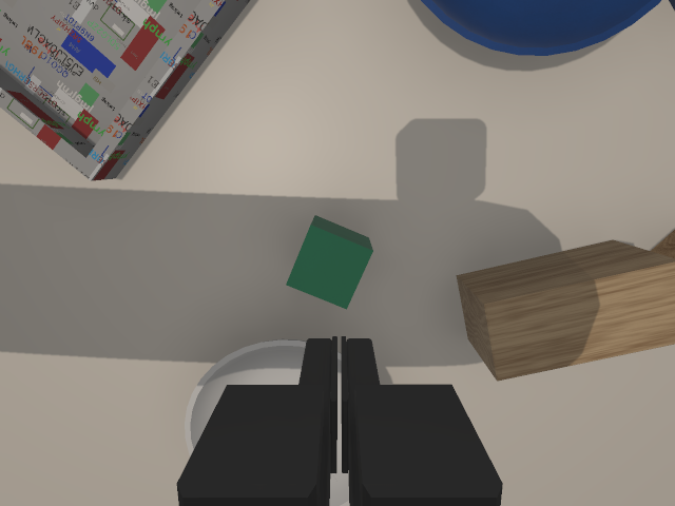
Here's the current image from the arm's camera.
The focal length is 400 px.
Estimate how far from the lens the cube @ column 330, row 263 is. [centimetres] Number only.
18
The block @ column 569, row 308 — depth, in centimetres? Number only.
17
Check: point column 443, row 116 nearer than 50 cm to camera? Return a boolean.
True
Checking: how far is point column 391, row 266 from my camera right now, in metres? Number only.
0.21
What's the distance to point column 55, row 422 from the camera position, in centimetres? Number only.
24
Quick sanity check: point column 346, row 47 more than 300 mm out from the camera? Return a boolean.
False
